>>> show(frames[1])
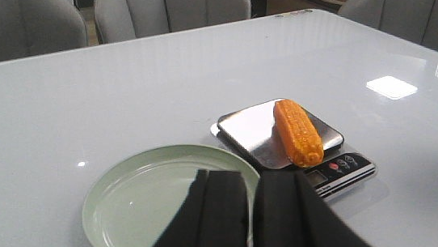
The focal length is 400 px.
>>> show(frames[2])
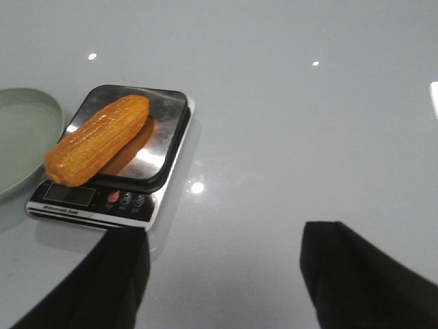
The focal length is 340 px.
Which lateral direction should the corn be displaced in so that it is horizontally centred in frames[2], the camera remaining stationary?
right

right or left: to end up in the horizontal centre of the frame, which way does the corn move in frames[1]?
left

